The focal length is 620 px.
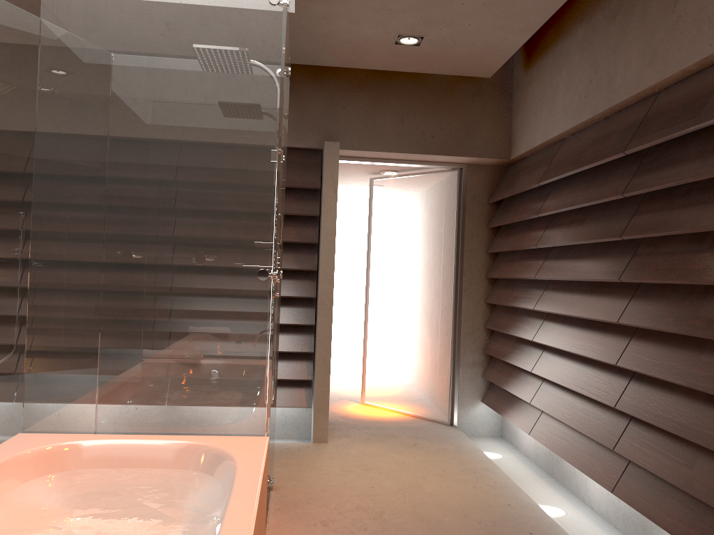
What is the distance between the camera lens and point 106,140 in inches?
90.4

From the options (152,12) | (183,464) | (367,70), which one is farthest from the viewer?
(367,70)

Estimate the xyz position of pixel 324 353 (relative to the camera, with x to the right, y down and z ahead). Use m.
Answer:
(-0.21, 0.57, 4.09)

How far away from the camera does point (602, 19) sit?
317 cm

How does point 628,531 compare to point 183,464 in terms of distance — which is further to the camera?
point 628,531

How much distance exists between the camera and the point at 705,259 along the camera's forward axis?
7.35 feet

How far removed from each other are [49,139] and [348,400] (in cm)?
376

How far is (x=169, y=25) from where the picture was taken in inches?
91.4

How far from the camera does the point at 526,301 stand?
3897 millimetres

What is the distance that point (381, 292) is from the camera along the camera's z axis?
5.26 meters

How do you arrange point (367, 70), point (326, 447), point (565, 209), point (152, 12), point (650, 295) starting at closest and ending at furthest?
1. point (152, 12)
2. point (650, 295)
3. point (565, 209)
4. point (326, 447)
5. point (367, 70)

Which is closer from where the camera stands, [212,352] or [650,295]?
[212,352]

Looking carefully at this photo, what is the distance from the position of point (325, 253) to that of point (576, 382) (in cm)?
176

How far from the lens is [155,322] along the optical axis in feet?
7.58

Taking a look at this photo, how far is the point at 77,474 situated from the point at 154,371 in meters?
0.42

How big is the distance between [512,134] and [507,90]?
33 centimetres

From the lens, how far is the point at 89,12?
90.3 inches

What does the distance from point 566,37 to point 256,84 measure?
2132mm

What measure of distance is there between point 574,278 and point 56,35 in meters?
2.58

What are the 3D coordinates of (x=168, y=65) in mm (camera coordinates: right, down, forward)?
(-708, -757, 2320)

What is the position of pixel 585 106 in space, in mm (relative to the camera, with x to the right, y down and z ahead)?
(1227, -864, 3323)

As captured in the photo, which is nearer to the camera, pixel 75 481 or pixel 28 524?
pixel 28 524

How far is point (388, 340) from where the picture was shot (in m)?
5.18
